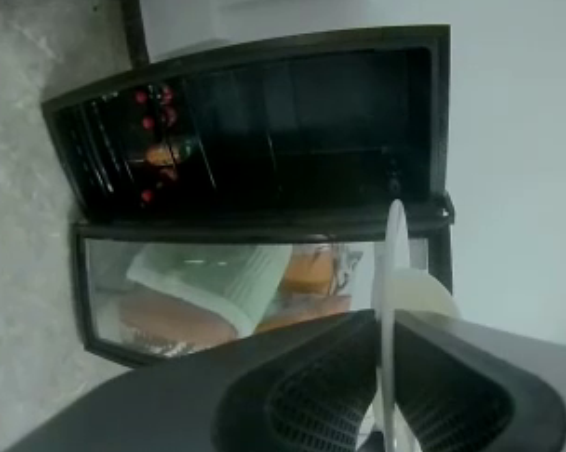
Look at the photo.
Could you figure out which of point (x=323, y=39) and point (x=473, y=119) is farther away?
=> point (x=473, y=119)
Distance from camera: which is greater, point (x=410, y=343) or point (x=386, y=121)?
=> point (x=386, y=121)
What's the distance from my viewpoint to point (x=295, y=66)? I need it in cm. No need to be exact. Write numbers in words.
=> seventy-one centimetres
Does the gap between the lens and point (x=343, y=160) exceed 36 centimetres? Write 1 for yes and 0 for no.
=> 1
